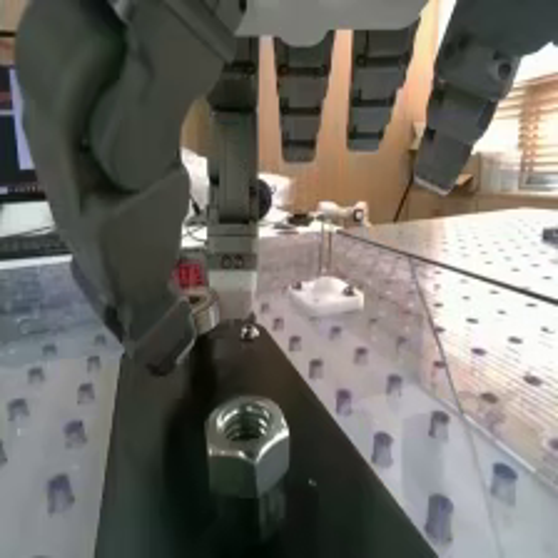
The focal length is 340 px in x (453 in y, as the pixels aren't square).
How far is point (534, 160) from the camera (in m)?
2.39
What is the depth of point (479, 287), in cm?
23.8
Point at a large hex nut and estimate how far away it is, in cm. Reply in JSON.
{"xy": [247, 447], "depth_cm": 7.2}
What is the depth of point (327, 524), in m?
0.08
